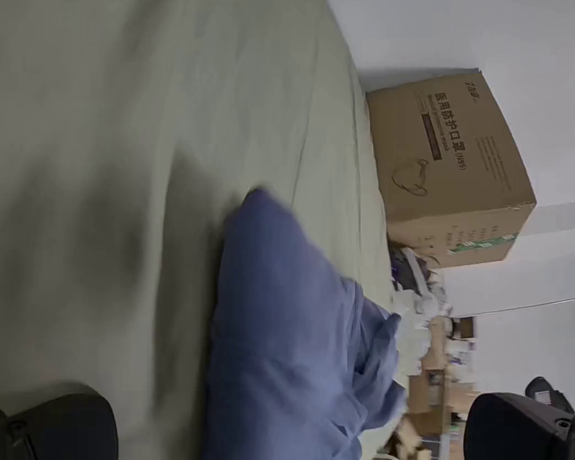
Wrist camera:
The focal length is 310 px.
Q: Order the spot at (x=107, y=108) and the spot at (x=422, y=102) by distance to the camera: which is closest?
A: the spot at (x=107, y=108)
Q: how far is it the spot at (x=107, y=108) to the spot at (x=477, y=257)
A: approx. 134.8 cm
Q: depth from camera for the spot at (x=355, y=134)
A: approx. 65.1 cm
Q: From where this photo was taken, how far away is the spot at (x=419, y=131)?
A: approx. 100.0 cm
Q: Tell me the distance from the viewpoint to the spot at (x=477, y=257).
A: approx. 113.3 cm
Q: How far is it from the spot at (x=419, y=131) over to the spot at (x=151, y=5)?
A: approx. 105.3 cm
